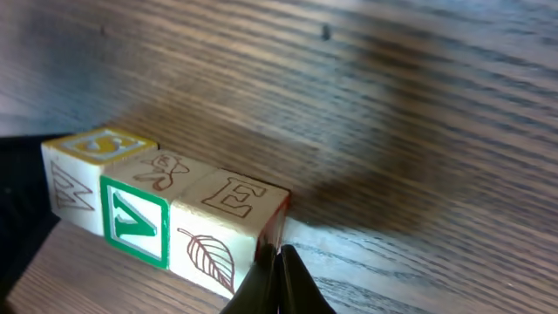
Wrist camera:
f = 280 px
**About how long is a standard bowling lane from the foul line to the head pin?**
It is about 60 feet, or roughly 18 metres, from the foul line to the head pin.

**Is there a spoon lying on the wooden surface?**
No, there is no spoon on the wooden surface.

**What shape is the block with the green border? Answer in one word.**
Cube

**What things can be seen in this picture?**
Three letter blocks in a row, a wooden surface with dark grain marks, and the dark gripper fingers are in view.

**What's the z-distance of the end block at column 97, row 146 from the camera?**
11.0 cm.

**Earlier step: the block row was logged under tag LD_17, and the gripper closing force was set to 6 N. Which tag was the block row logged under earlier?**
The block row was logged under tag LD_17.

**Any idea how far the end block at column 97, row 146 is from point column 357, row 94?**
9.9 cm.

